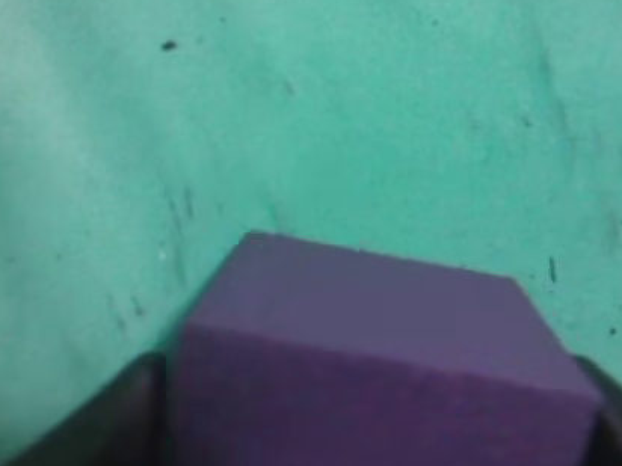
Compute the depth of the cube block near (375,432) in camera coordinates.
Answer:
approx. 0.100 m
Which one's nearer, point (477,2) or point (495,442)?
Answer:
point (495,442)
please estimate depth for point (424,113)
Answer:
approx. 0.151 m
Checking: how far is point (538,26) from my camera right now?
Answer:
approx. 0.146 m
What's the distance to point (124,67) from the camera position?
Answer:
approx. 0.153 m
How far off is point (495,442) from the cube block near (375,432)?
Answer:
approx. 0.016 m
What's the distance from my viewpoint to point (234,103)?
Answer:
approx. 0.153 m
what is distance of point (3,423) to the camera
Answer:
approx. 0.172 m
